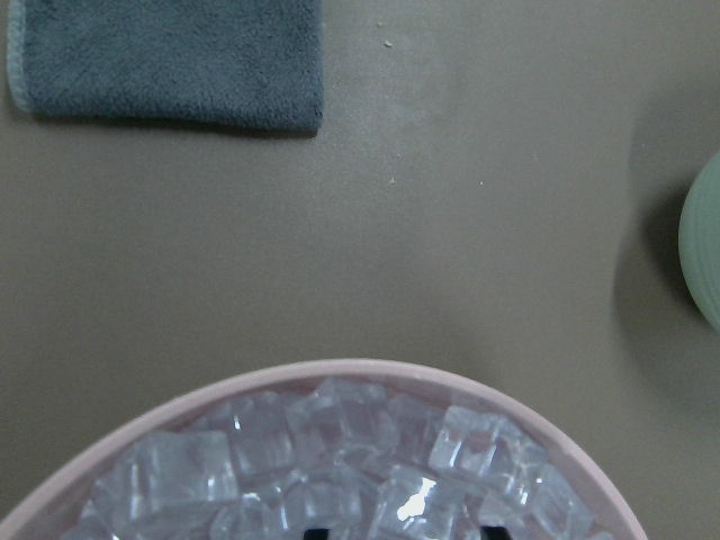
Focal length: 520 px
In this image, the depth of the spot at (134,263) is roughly 21.5 cm.
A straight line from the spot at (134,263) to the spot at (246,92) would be 8.6 cm long.
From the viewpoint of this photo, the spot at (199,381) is 21.6 cm away.
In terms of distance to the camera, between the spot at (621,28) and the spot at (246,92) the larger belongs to the spot at (621,28).
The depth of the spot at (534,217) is 26.6 cm.
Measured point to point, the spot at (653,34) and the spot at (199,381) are 31.1 cm apart.
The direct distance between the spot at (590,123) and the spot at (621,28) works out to 6.4 cm.
